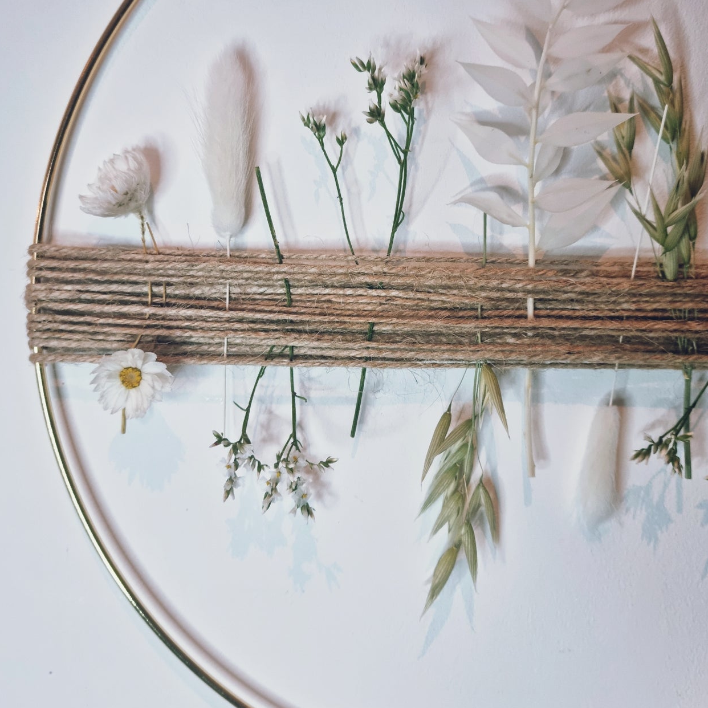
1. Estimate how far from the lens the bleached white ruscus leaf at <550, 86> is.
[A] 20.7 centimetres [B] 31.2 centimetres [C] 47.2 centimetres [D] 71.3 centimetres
A
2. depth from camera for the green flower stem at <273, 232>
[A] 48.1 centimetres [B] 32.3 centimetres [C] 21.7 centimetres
C
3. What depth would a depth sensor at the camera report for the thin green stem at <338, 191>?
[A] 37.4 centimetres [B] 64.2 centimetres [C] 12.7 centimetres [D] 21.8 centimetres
D
